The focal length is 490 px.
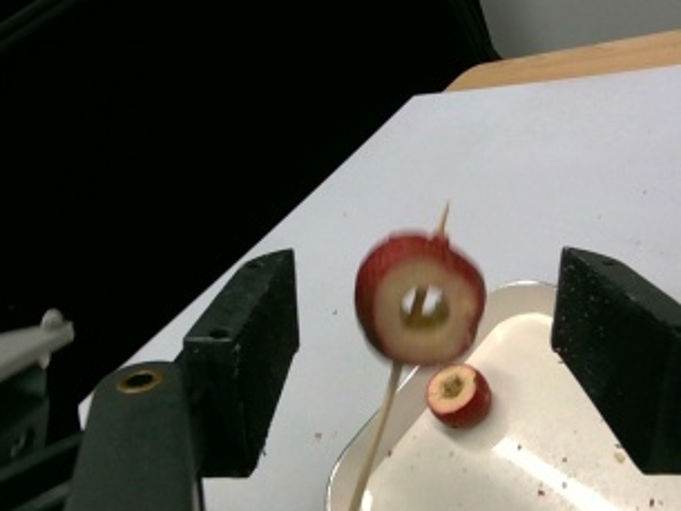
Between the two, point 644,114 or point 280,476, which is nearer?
point 280,476

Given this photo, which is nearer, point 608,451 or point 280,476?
point 608,451

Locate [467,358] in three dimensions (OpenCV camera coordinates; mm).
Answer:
(67, 54, 250)

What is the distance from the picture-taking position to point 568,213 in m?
0.29

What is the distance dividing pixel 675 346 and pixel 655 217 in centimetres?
22.1

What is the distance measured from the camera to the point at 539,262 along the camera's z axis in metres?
0.27

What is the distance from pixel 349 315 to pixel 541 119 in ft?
0.75

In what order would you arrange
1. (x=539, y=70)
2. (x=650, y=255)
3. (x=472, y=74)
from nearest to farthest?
(x=650, y=255)
(x=539, y=70)
(x=472, y=74)

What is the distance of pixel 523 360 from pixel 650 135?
181 millimetres

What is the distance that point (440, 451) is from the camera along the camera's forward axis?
220 mm

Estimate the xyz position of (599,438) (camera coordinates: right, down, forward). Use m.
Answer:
(0.101, 0.072, 0.181)

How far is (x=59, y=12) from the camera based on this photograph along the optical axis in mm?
999

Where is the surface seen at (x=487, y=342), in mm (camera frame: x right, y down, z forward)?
(78, 46, 250)

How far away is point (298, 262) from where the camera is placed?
46.0 centimetres

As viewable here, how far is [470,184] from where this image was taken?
0.38 meters

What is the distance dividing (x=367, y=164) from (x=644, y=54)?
283 millimetres

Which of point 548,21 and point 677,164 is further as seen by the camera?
point 548,21

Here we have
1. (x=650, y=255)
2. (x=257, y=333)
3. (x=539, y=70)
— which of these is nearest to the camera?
(x=257, y=333)

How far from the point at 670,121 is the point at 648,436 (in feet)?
0.98

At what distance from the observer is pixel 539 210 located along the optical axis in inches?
12.03

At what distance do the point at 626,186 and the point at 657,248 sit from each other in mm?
59

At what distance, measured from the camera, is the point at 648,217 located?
0.810 ft

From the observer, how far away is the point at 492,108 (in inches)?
18.00
